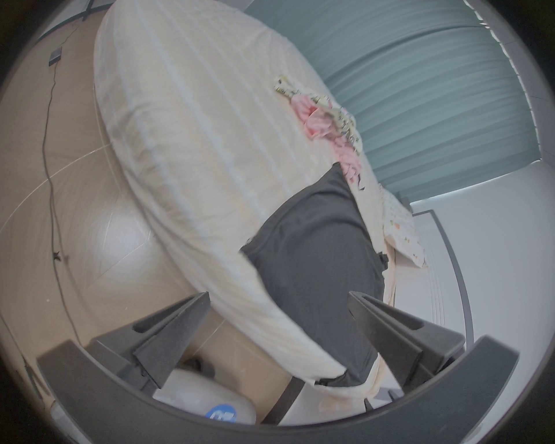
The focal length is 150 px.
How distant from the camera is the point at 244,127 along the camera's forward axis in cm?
21.0

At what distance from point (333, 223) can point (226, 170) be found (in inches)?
9.93

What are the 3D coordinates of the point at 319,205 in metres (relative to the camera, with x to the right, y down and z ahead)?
(0.087, -0.033, 0.299)

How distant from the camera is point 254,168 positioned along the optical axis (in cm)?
20.5

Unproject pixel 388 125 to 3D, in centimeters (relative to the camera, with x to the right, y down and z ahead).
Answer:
(111.6, -97.0, 112.1)

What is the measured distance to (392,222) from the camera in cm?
79.6

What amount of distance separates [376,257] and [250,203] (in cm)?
56.0

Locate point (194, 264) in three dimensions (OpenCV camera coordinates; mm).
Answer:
(-120, 63, 198)

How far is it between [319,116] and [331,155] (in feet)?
0.434

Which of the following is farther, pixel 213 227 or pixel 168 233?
pixel 168 233

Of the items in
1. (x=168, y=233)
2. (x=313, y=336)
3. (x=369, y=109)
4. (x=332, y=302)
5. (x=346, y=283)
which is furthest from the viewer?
(x=369, y=109)

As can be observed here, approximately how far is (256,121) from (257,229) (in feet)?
0.626

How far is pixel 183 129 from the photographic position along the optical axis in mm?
143

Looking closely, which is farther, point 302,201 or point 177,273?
point 177,273

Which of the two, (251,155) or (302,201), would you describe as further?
(302,201)

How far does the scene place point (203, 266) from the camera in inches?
7.52

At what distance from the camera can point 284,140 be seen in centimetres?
27.9

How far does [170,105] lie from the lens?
13.3 centimetres

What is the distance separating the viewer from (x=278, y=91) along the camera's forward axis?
317 millimetres

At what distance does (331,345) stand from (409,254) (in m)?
0.871

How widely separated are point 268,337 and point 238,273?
0.542 feet

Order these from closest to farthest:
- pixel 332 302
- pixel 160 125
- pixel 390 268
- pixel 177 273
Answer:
pixel 160 125, pixel 332 302, pixel 177 273, pixel 390 268

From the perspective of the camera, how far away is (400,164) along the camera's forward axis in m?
1.262
